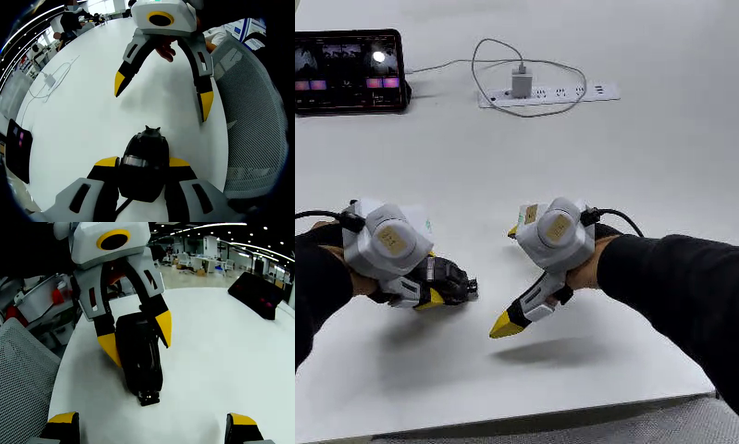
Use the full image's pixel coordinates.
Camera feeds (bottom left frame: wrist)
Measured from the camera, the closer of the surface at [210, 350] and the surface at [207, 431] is the surface at [207, 431].
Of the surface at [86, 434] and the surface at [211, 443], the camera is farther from the surface at [86, 434].
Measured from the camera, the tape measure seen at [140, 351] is 13.1cm away.
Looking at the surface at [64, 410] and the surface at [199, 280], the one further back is the surface at [199, 280].
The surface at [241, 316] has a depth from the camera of 29.1cm.
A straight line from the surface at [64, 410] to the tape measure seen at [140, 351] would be 15.7cm long.
